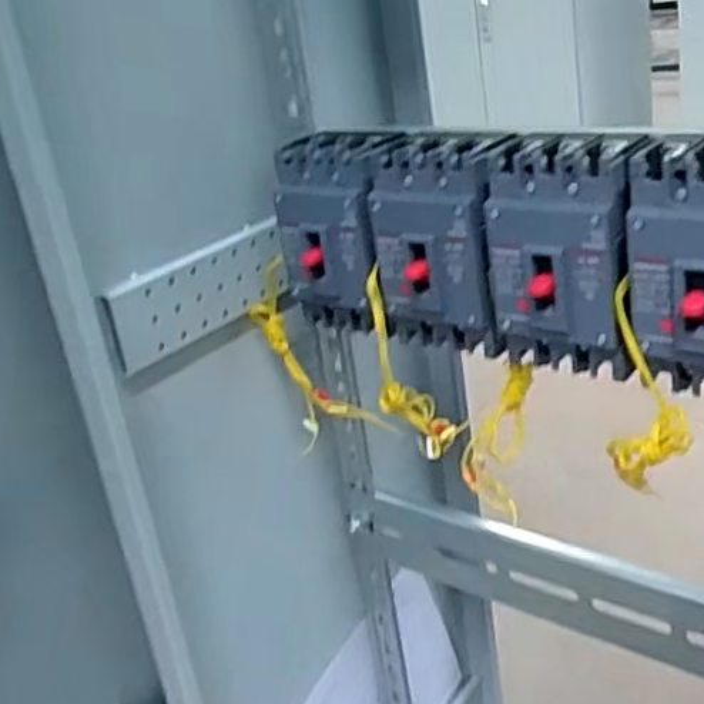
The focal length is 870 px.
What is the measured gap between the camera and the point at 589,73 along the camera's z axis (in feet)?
8.725

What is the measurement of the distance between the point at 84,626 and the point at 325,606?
20.8 cm

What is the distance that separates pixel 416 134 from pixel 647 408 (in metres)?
1.110

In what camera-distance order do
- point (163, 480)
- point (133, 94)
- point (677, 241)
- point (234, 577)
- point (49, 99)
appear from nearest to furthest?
1. point (677, 241)
2. point (49, 99)
3. point (133, 94)
4. point (163, 480)
5. point (234, 577)

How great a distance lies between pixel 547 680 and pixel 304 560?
60.5 centimetres

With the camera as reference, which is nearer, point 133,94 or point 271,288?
point 133,94

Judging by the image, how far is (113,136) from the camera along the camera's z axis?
1.790 ft

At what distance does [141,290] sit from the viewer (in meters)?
0.571

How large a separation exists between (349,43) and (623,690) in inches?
35.92

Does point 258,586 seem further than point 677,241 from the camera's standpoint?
Yes

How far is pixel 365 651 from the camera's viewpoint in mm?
842

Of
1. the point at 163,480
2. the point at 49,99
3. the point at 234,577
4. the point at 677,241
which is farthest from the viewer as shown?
the point at 234,577

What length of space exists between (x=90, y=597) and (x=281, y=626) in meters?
0.165

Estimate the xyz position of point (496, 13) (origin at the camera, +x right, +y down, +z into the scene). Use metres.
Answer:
(0.468, -1.099, 2.721)

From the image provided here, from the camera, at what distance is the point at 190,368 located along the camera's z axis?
0.637m

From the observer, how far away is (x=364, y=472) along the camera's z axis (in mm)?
771

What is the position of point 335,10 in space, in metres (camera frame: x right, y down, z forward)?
(-0.014, -0.283, 0.702)

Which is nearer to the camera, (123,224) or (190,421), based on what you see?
(123,224)

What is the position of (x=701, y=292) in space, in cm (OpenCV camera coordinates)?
(17.2, -2.9, 41.8)

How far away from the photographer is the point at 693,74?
2.486 metres

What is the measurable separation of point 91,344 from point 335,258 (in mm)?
157

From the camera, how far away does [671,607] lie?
2.000 ft

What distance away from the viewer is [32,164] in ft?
1.607
